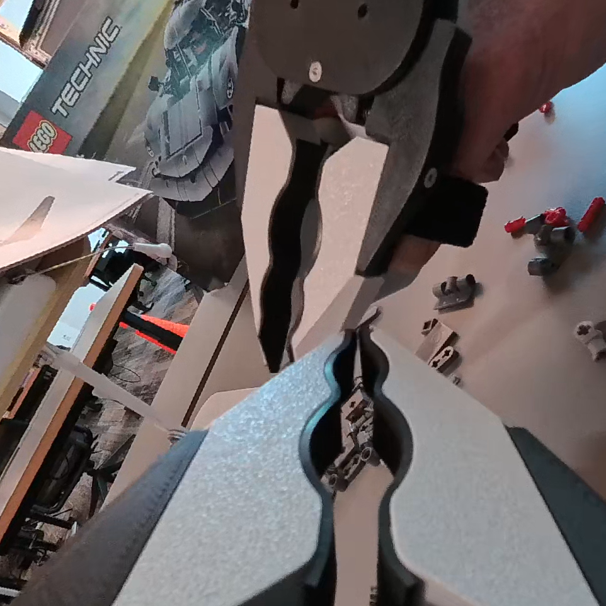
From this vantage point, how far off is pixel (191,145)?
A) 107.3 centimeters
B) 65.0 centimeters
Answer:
B
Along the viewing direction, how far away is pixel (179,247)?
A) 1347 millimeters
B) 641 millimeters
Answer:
B
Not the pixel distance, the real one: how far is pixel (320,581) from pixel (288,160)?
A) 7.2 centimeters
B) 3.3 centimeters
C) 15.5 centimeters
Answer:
C
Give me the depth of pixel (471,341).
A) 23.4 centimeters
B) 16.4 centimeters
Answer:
A
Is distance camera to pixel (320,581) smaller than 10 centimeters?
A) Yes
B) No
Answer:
A
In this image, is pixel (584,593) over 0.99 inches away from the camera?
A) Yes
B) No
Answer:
A
